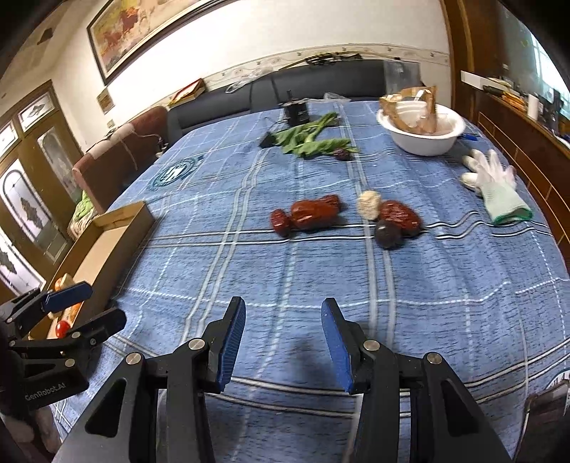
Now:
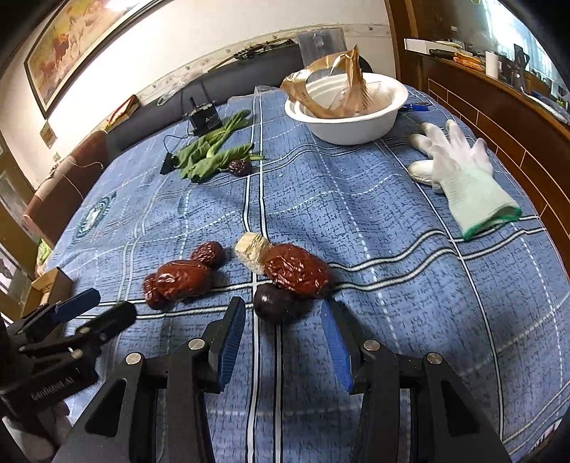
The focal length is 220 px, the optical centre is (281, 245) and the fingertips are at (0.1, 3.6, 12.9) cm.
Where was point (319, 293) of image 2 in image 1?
[414, 230]
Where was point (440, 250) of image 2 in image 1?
[479, 221]
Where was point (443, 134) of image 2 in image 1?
[485, 159]
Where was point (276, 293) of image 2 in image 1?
[390, 225]
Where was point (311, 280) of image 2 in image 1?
[411, 220]
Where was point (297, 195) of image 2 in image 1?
[390, 179]
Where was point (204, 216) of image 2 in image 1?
[319, 180]
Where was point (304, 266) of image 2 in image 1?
[409, 213]
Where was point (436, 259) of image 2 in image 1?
[477, 225]
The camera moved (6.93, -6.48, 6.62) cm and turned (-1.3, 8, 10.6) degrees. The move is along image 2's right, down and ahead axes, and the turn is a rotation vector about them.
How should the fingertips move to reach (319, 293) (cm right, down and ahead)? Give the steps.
Same point in image 1: (414, 230)
Lens distortion: too large to triangulate
Estimated depth: about 12.0 cm
Right of the camera = (x - centre x) * depth / focal length = (319 - 281) * 12.0 / 220 = 2.1 cm
Down from the camera = (y - centre y) * depth / focal length = (293 - 245) * 12.0 / 220 = 2.6 cm
Offset = (right, down, depth) - fingertips = (2.1, 2.6, 12.0) - (0.1, 3.6, 12.9) = (2.0, -1.0, -0.9) cm
Between the fingers? maybe
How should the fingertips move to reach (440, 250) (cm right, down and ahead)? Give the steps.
Same point in image 1: (479, 221)
Lens distortion: too large to triangulate
Estimated depth: about 11.1 cm
Right of the camera: about 9.9 cm
Down from the camera: about 0.3 cm
Offset = (right, down, depth) - fingertips = (9.9, 0.3, 11.1) - (0.1, 3.6, 12.9) = (9.8, -3.3, -1.8) cm
Between the fingers? no
